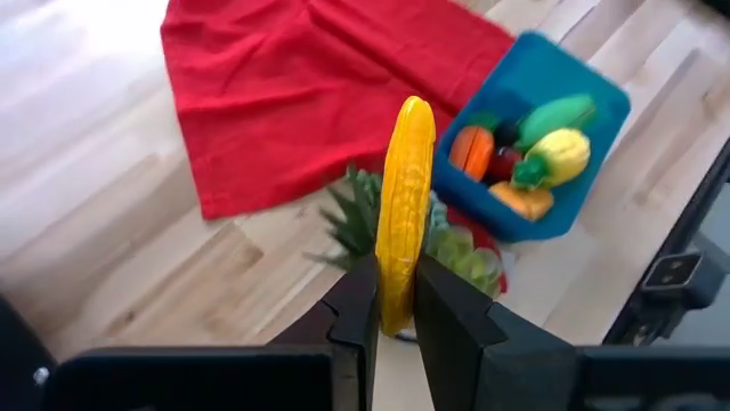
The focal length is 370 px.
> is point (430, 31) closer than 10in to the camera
no
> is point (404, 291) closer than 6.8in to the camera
yes
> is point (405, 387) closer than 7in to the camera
no
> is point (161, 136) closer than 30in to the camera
yes
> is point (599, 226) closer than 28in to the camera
yes
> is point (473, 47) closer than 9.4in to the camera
no
